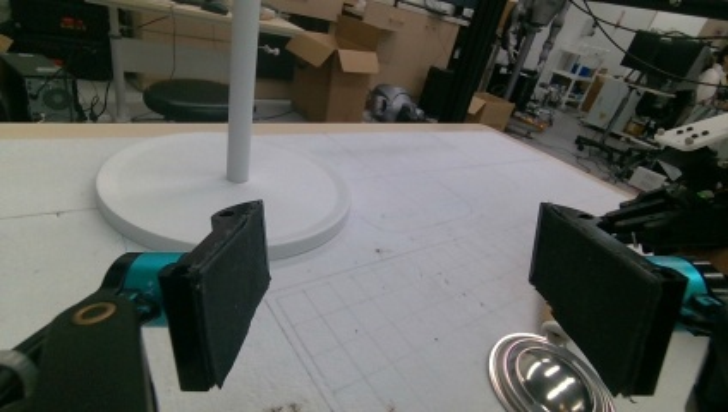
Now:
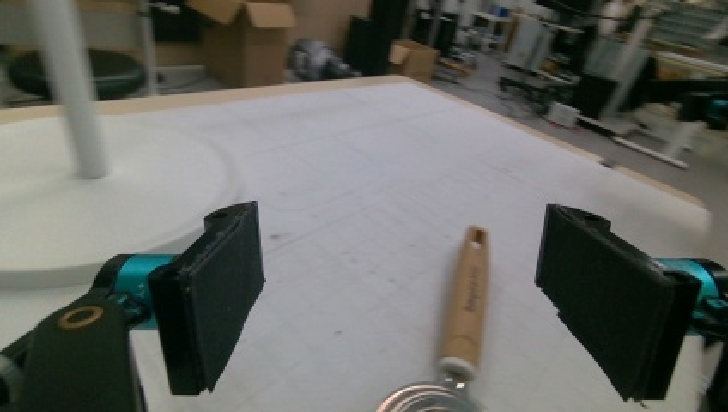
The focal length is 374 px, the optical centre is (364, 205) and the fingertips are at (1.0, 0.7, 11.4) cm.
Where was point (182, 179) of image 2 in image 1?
[303, 192]
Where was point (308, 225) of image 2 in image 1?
[406, 246]
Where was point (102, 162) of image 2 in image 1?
[246, 170]
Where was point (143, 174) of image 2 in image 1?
[273, 184]
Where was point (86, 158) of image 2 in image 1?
[236, 165]
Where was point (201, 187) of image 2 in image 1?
[319, 201]
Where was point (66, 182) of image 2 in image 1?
[218, 183]
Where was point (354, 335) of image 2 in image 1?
[450, 344]
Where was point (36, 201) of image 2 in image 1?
[200, 194]
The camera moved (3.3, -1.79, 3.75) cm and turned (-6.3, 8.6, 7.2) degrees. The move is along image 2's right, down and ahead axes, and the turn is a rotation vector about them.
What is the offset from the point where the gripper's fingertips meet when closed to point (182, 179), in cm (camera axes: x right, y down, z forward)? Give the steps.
Match in image 1: (303, 192)
Lens distortion: small
Corrected for the turn = (303, 192) rotated by (6.3, -8.6, -7.2) degrees = (239, 161)
Shift in x = 239 - 182 = 57 px
Pixels from centre = 239 - 364 = -125 px
Depth = (focal length · move right - pixels from centre · move ahead) / shift = (374 · 3.3 - (-125) · 3.75) / 57 = (1234.2 - (-468.75)) / 57 = 1702.95 / 57 = 29.9 cm
Right of the camera = (x - centre x) · depth / focal length = (182 - 364) · 29.9 / 374 = -14.6 cm
Down from the camera = (y - centre y) · depth / focal length = (179 - 205) · 29.9 / 374 = -2.1 cm
From the fingertips = (right, down, depth) - fingertips = (-14.6, -2.1, 29.9) - (1.0, 0.7, 11.4) = (-15.6, -2.8, 18.5) cm
Between the fingers? no
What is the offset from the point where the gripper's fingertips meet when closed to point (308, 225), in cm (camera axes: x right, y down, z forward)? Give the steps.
Match in image 1: (406, 246)
Lens distortion: small
Corrected for the turn = (406, 246) rotated by (6.3, -8.6, -7.2) degrees = (352, 203)
Shift in x = 352 - 308 = 44 px
Pixels from centre = 352 - 364 = -12 px
Depth = (focal length · move right - pixels from centre · move ahead) / shift = (374 · 3.3 - (-12) · 3.75) / 44 = (1234.2 - (-45)) / 44 = 1279.2 / 44 = 29.1 cm
Right of the camera = (x - centre x) · depth / focal length = (308 - 364) · 29.1 / 374 = -4.4 cm
Down from the camera = (y - centre y) · depth / focal length = (225 - 205) · 29.1 / 374 = 1.6 cm
From the fingertips = (right, down, depth) - fingertips = (-4.4, 1.6, 29.1) - (1.0, 0.7, 11.4) = (-5.4, 0.9, 17.7) cm
Between the fingers? no
